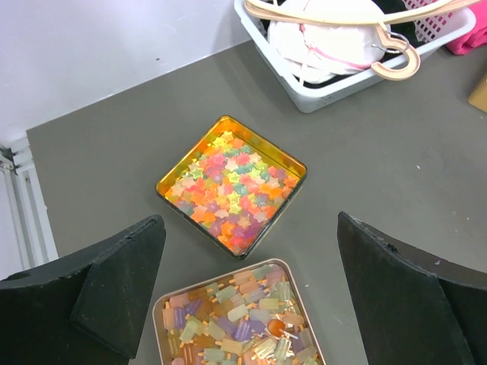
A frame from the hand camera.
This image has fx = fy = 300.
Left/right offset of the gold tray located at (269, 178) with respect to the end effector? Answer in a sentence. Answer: The TCP must translate sideways to align with the gold tray located at (269, 178), by 3.3 cm right.
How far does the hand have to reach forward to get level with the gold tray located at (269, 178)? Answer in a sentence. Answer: Along where the gripper points, the separation between its tips and the gold tray located at (269, 178) is 24.0 cm.
